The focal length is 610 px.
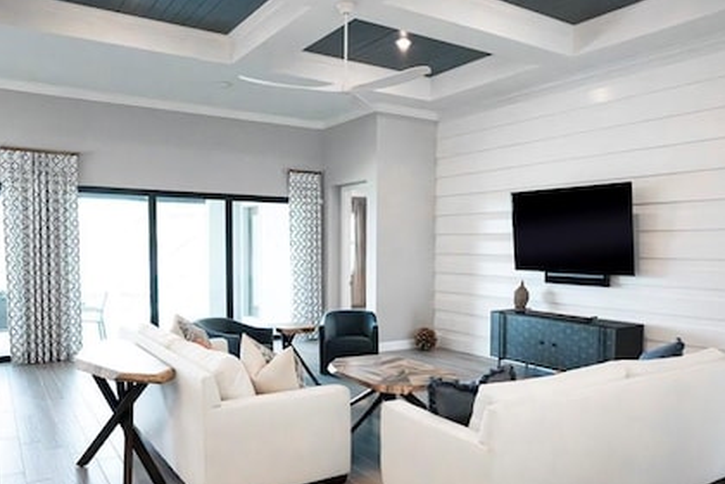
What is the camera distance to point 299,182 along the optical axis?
28.4ft

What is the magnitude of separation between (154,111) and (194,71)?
157 centimetres

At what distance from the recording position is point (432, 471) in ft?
8.90

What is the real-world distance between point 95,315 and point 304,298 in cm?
265

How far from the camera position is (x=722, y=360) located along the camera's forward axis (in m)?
3.36

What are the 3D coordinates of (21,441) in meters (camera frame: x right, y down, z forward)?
(-2.36, 1.39, 4.26)

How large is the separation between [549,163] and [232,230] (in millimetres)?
4253

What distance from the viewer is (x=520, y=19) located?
5385 millimetres

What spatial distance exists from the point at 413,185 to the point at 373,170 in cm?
58

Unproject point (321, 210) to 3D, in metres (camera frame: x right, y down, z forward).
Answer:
(-0.57, -0.44, 8.82)

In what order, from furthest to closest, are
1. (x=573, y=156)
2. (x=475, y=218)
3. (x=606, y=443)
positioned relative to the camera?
(x=475, y=218) > (x=573, y=156) > (x=606, y=443)

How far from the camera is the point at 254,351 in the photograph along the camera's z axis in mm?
3609

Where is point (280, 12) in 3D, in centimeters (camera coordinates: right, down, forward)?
(-66, -185, 517)

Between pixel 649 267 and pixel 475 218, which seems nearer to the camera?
pixel 649 267

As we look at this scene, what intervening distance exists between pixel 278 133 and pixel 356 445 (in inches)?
214

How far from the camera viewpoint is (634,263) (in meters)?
5.59

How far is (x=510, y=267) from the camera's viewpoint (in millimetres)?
7019

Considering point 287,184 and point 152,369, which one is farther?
point 287,184

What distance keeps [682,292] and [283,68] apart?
14.3 feet

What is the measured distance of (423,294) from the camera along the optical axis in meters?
8.09

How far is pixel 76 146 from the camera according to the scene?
7.32 metres

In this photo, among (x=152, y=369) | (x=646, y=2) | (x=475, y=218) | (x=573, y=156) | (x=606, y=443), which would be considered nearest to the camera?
(x=606, y=443)

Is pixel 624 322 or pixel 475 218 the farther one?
pixel 475 218
